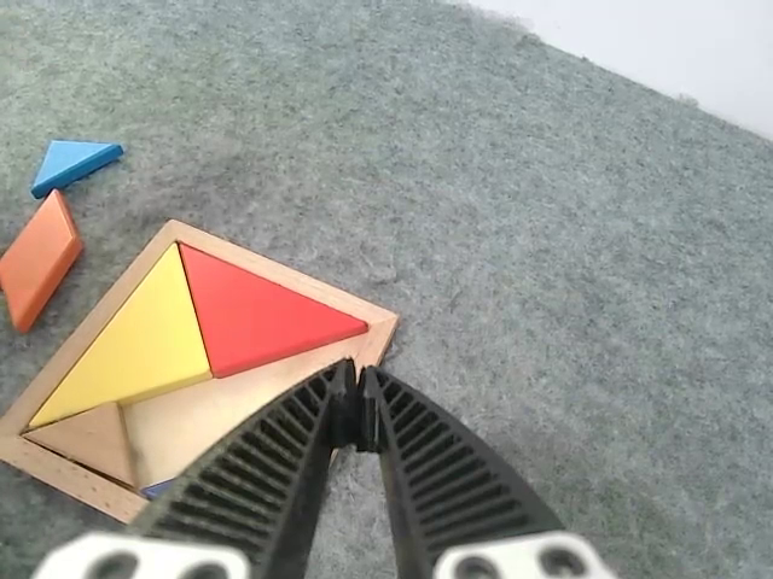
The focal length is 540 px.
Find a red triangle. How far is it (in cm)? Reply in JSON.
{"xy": [256, 322], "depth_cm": 24.0}
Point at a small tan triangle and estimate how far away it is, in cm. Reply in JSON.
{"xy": [89, 437], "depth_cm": 21.0}
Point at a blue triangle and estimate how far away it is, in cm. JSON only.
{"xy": [70, 159], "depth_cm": 27.3}
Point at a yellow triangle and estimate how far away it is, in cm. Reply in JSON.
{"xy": [149, 352], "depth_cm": 22.8}
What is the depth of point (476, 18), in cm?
38.2
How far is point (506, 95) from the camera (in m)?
0.346
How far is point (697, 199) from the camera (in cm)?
32.0
